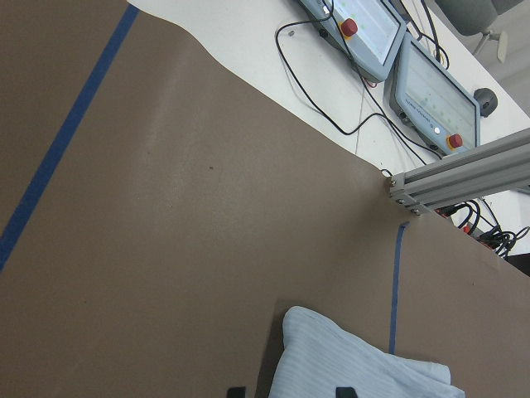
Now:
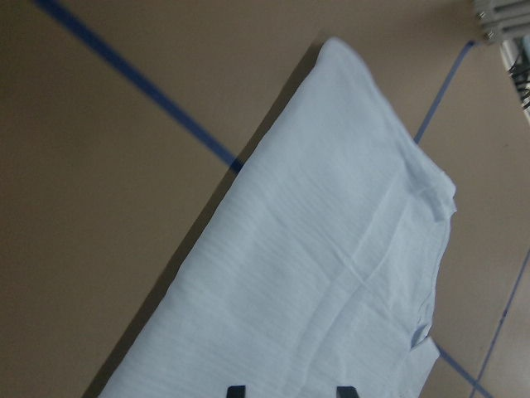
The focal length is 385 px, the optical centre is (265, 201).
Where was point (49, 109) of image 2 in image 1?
out of view
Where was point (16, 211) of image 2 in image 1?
out of view
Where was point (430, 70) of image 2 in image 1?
[376, 272]
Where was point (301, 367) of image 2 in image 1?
out of view
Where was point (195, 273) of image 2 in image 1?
out of view
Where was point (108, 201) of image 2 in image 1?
out of view
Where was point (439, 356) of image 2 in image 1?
out of view
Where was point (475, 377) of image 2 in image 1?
out of view
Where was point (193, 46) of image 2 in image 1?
out of view
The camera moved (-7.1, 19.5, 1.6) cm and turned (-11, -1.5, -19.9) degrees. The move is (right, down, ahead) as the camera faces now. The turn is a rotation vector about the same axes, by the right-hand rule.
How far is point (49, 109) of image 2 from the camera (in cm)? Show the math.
Match in image 1: out of view, so can't triangulate
Estimated depth: about 23.1 cm
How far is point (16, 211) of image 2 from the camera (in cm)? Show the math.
Match in image 1: out of view, so can't triangulate
Estimated depth: about 22.5 cm
